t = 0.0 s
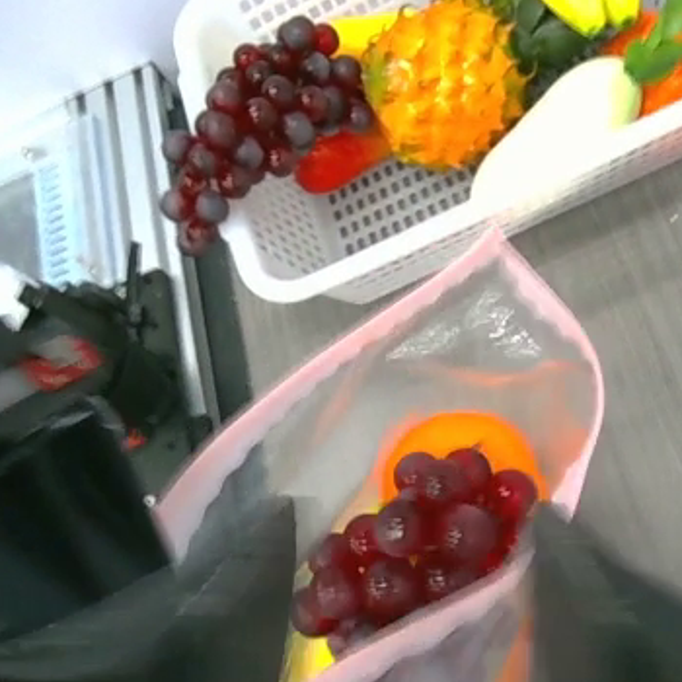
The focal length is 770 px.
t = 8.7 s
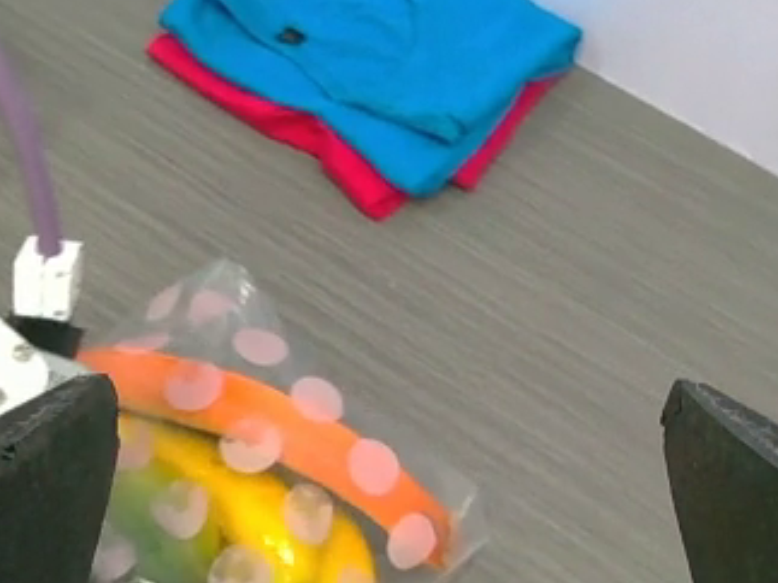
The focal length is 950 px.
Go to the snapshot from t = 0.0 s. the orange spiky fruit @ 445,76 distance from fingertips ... 39.0 centimetres
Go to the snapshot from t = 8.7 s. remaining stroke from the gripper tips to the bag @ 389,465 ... 12.8 centimetres
